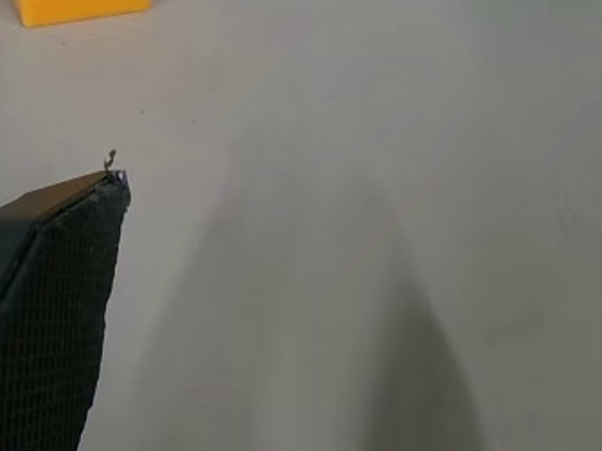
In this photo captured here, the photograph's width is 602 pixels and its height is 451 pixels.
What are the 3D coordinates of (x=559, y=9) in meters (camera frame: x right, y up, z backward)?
(0.086, 0.071, -0.227)

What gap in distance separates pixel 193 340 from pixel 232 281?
0.59 inches

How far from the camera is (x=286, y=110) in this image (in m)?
0.174

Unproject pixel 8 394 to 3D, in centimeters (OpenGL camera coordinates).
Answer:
(-2.6, -1.5, -6.5)

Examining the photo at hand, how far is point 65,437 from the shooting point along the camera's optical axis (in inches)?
3.06

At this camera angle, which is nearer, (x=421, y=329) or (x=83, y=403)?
(x=83, y=403)

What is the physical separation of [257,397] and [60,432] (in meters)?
0.055

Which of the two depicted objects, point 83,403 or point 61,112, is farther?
point 61,112

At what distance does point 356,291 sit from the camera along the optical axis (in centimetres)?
14.5

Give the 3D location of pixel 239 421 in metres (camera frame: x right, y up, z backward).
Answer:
(-0.010, -0.033, -0.124)

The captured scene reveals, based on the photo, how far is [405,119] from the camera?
0.591 feet

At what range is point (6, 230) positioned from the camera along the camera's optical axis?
0.074 metres

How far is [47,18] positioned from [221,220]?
75 millimetres

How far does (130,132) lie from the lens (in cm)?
16.1

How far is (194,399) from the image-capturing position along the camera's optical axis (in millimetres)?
125

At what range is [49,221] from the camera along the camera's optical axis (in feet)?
0.250

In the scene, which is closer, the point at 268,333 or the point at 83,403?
the point at 83,403

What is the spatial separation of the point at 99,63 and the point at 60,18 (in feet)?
0.062

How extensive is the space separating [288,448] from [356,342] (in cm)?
2.4

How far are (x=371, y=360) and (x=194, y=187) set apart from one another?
0.172 feet

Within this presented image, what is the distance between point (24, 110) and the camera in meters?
0.159

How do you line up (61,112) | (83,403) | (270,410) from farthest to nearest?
(61,112) → (270,410) → (83,403)

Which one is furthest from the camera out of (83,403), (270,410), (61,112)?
(61,112)
